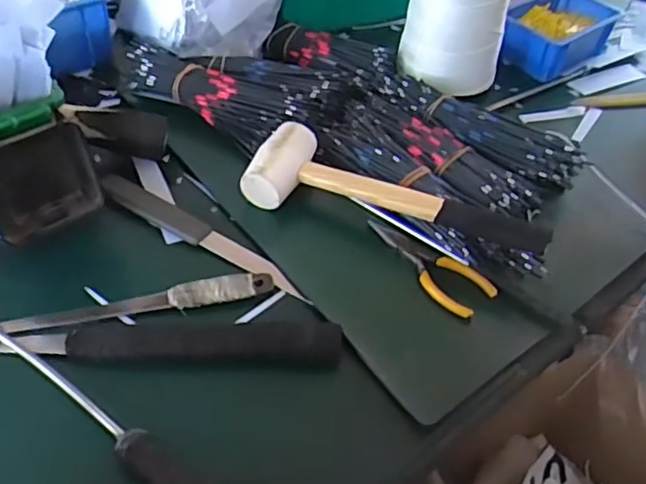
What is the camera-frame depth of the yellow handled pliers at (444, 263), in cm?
51.4
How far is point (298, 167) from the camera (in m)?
0.515
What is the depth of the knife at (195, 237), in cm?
52.2
